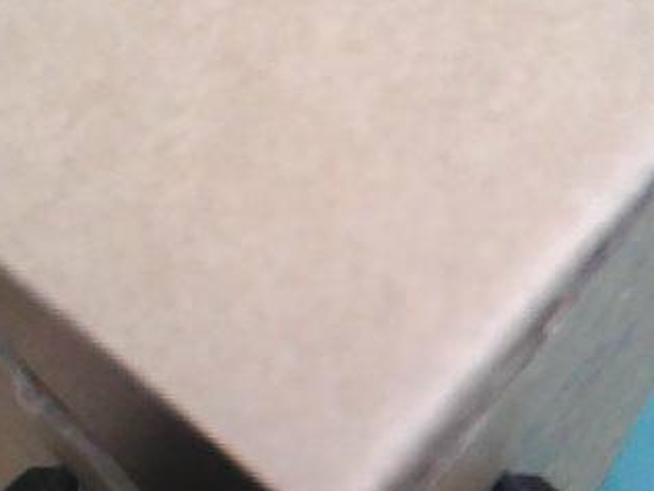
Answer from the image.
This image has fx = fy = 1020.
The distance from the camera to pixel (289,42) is 4in.
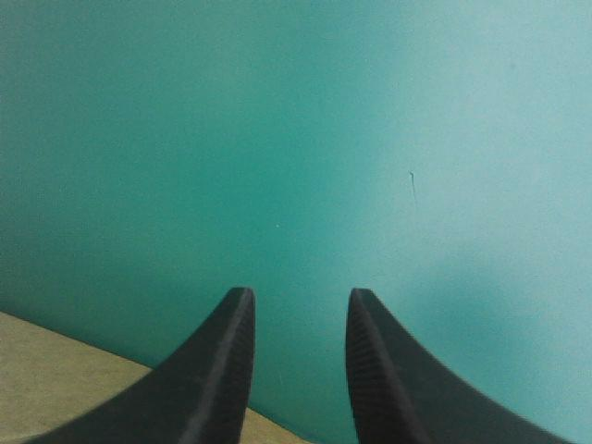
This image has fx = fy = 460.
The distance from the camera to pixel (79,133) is 15in.
